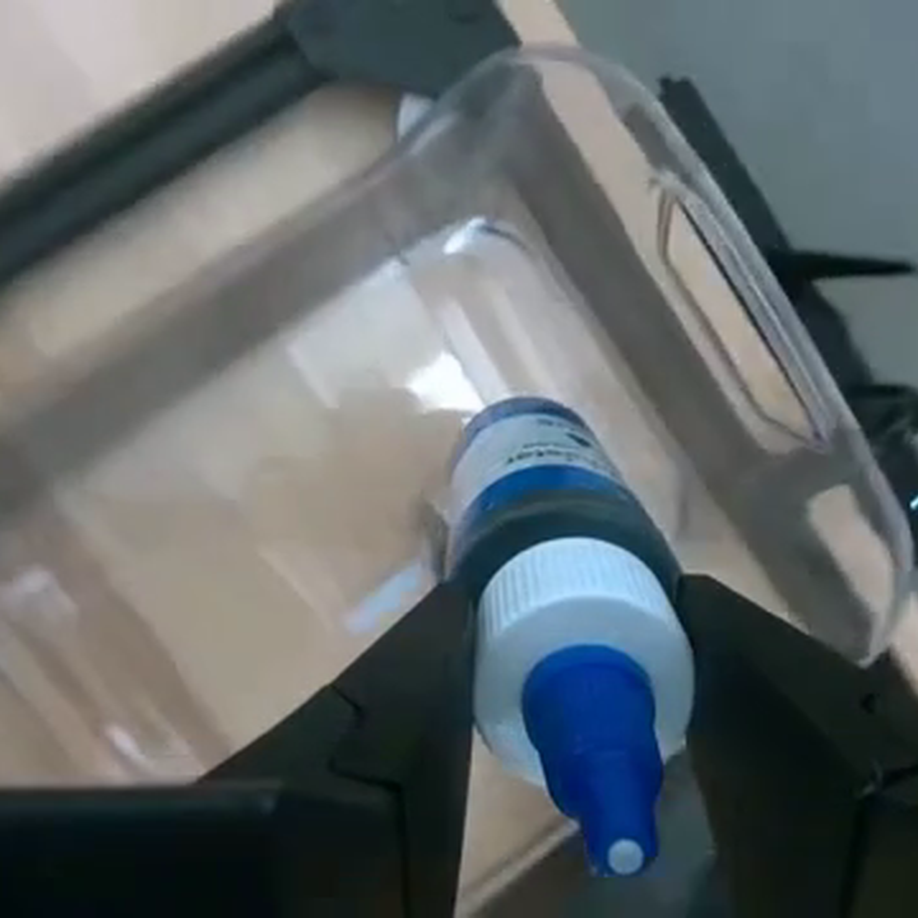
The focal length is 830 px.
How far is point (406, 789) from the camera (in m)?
0.06
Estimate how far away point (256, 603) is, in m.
0.28
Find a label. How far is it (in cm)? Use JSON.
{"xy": [529, 442], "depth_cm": 13.5}
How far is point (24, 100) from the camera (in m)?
0.25
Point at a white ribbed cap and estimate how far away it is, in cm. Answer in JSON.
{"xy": [572, 595], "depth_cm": 9.0}
